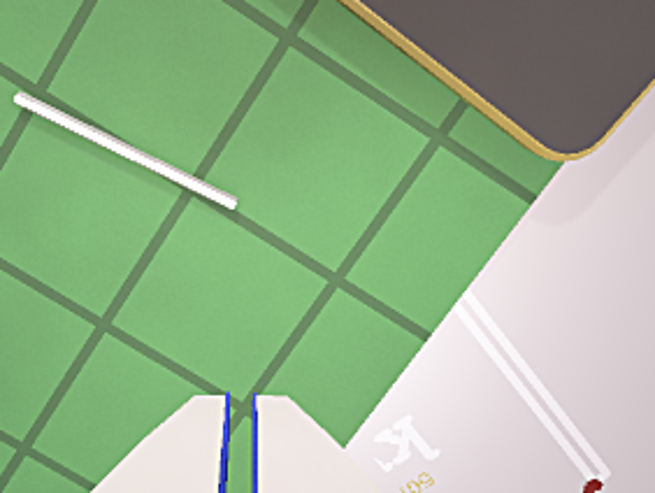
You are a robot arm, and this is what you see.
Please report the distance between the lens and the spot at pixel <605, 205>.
roughly 15.3 centimetres
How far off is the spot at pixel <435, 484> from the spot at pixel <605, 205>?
roughly 8.5 centimetres
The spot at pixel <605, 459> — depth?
roughly 17.6 centimetres
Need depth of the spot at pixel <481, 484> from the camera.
roughly 17.5 centimetres
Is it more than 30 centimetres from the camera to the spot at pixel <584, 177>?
no
